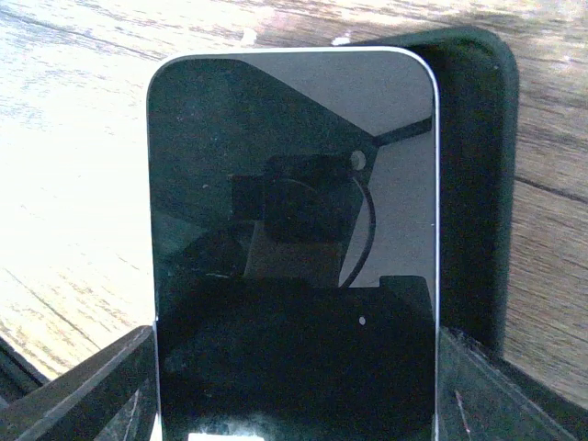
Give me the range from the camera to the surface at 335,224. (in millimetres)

Seen from the camera, the surface at 335,224 lies at a depth of 87 mm.

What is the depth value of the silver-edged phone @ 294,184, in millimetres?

The silver-edged phone @ 294,184 lies at roughly 86 mm from the camera.

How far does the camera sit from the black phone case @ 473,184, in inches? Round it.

The distance between the lens and the black phone case @ 473,184 is 4 in.

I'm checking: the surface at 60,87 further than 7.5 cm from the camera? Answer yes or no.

yes

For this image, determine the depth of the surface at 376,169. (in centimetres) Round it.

The surface at 376,169 lies at roughly 9 cm from the camera.

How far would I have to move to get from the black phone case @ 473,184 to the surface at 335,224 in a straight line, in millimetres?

The distance separating the black phone case @ 473,184 and the surface at 335,224 is roughly 37 mm.

